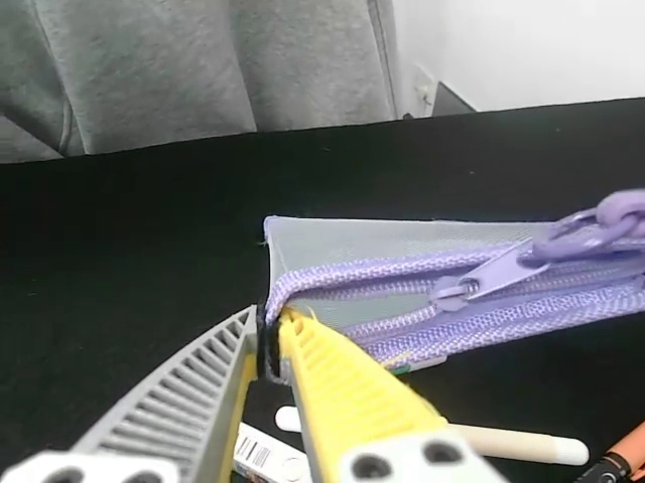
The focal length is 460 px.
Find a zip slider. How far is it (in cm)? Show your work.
Location: (450, 294)
Endpoints: (482, 264), (494, 291)
Size in the image = sqrt((494 - 482)**2 + (291 - 264)**2) = 30 px
True size ~ 1.0 cm
Distance = focal length * true size / size in the image = 460 * 1.0 / 30 = 15.3 cm
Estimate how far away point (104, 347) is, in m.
0.277
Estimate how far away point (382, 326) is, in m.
0.159
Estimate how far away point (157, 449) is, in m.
0.083
